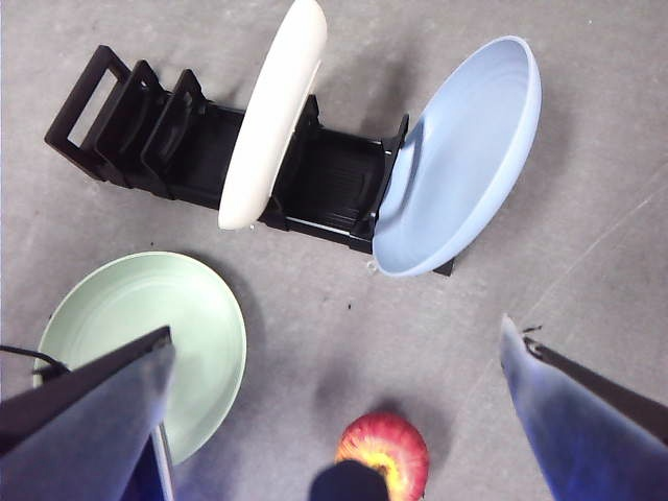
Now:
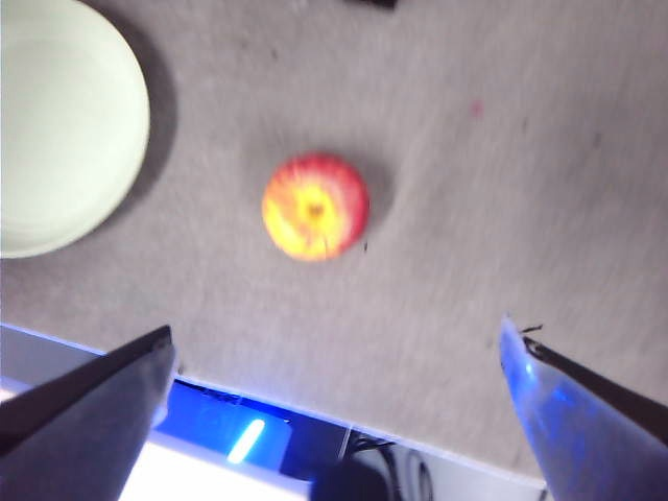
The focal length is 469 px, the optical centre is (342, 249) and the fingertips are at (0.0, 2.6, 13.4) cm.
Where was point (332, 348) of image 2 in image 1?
out of view
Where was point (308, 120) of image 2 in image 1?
[374, 365]
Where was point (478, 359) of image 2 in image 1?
out of view
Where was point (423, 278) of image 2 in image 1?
out of view
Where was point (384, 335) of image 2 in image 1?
out of view
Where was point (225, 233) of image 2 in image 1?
[297, 467]
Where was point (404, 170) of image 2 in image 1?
[460, 419]
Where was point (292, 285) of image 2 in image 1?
out of view
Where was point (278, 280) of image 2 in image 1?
out of view
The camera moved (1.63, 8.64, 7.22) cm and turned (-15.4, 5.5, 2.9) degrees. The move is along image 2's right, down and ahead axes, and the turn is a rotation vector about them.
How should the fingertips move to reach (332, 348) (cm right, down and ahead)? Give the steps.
Same point in image 1: out of view, so can't triangulate
Depth ≈ 34.6 cm
Right of the camera = (x - centre x) × depth / focal length = (332 - 342) × 34.6 / 469 = -0.7 cm
Down from the camera = (y - centre y) × depth / focal length = (348 - 249) × 34.6 / 469 = 7.3 cm
Offset = (right, down, depth) - fingertips = (-0.7, 7.3, 34.6) - (0.0, 2.6, 13.4) = (-0.7, 4.7, 21.2) cm
Would closing now pinch that exact spot? no
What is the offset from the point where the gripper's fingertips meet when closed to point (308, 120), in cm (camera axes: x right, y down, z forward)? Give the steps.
Same point in image 1: (374, 365)
Lens distortion: small
With the camera's turn undone = (374, 365) rotated by (15.4, -5.5, -2.9) degrees = (331, 236)
Parallax in y = 236 - 120 = 116 px
Pixels from centre = 236 - 249 = -13 px
Depth = (focal length × move down - pixels from centre × move ahead) / parallax = (469 × 8.64 - (-13) × 7.22) / 116 = (4052.16 - (-93.86)) / 116 = 4146.02 / 116 = 35.7 cm
Right of the camera = (x - centre x) × depth / focal length = (308 - 342) × 35.7 / 469 = -2.6 cm
Down from the camera = (y - centre y) × depth / focal length = (120 - 249) × 35.7 / 469 = -9.8 cm
Offset = (right, down, depth) - fingertips = (-2.6, -9.8, 35.7) - (0.0, 2.6, 13.4) = (-2.6, -12.4, 22.3) cm
Would closing now pinch that exact spot? no
